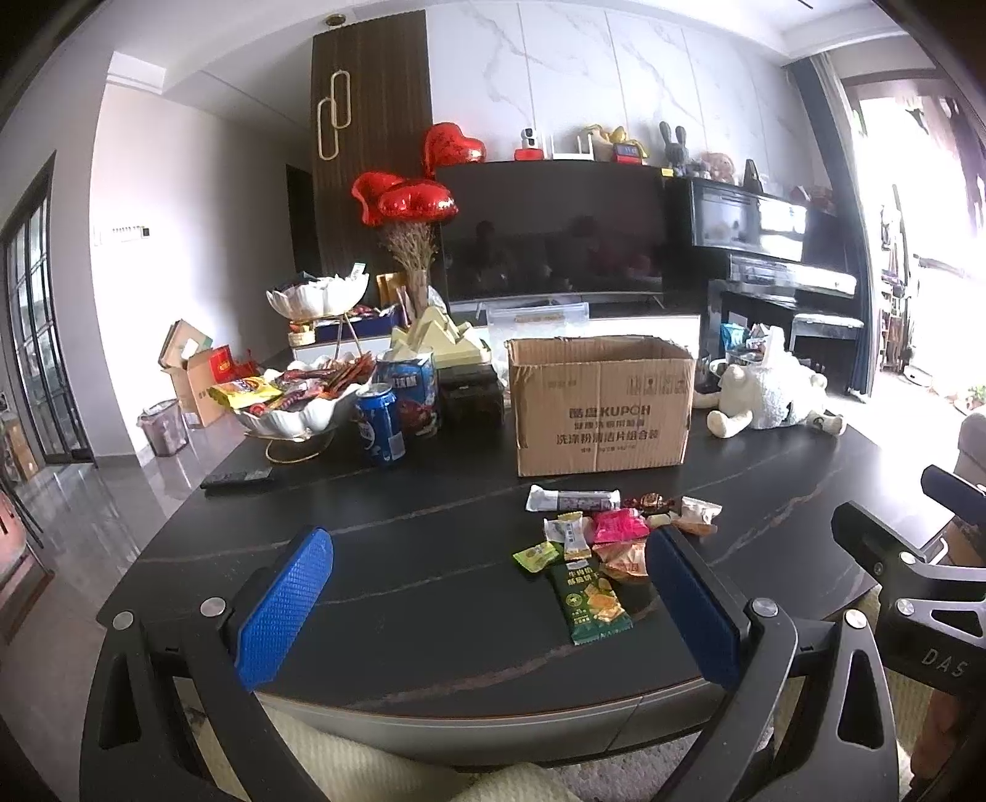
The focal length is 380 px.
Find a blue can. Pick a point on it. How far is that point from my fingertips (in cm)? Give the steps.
Where the fingertips would meet: pixel (487, 518), depth ≈ 13.1 cm
Blue can: pixel (378, 421), depth ≈ 51.5 cm
Forward = object depth - fingertip depth = 51.5 - 13.1 = 38.4 cm
Right of the fingertips ≈ -15.5 cm
Down from the fingertips ≈ -3.1 cm
Distance = sqrt(forward^2 + right^2 + down^2) = sqrt(38.4^2 + (-15.5)^2 + (-3.1)^2) = 41.5 cm
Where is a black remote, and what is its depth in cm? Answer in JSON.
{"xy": [248, 477], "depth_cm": 51.2}
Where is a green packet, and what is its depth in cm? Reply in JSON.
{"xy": [593, 611], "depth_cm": 28.4}
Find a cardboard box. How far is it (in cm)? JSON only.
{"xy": [593, 402], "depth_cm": 43.4}
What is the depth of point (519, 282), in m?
1.809
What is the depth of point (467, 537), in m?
0.400
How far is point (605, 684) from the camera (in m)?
0.226
